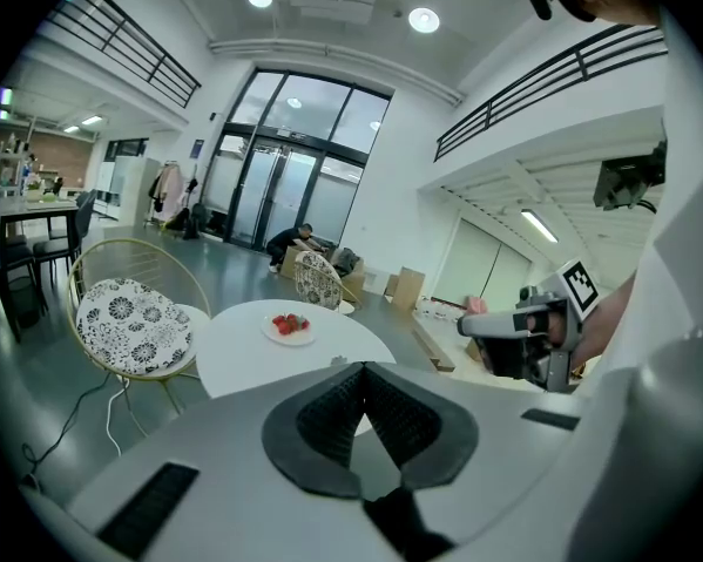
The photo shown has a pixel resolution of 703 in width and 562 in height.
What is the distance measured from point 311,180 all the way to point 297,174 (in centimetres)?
33.3

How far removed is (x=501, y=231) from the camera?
3.616 m

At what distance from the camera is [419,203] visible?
132.03 inches

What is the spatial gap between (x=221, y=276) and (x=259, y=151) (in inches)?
111.27

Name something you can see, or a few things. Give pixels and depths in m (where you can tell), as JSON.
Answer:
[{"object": "plate", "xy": [293, 338], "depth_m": 0.423}, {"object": "loose strawberry", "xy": [340, 360]}]

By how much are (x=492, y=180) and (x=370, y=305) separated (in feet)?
9.247

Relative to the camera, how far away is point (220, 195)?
3.230 meters

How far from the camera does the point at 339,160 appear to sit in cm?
327.1

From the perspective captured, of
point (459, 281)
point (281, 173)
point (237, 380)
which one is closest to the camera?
point (237, 380)

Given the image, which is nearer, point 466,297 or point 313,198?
point 313,198

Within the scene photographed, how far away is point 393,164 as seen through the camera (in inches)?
122.95

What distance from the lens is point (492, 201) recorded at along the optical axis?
2.666m

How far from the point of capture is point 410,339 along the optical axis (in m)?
2.177

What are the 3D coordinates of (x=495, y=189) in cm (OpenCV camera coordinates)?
(233.6, -149.9, 219.0)

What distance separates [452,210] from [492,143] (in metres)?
2.224

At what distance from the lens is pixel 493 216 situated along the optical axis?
339.9 cm

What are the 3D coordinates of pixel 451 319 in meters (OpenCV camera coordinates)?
(2.379, 0.938, 3.847)
